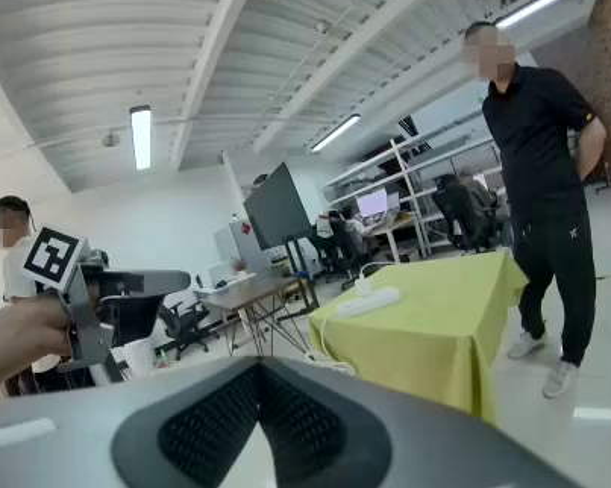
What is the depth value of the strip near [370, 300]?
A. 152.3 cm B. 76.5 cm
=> B. 76.5 cm
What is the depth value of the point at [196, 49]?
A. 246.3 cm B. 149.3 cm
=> B. 149.3 cm
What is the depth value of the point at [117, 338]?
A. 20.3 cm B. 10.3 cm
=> A. 20.3 cm
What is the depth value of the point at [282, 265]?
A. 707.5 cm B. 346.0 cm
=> B. 346.0 cm
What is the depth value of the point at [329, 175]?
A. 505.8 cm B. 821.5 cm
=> A. 505.8 cm
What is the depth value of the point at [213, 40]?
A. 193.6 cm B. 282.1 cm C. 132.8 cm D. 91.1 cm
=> C. 132.8 cm
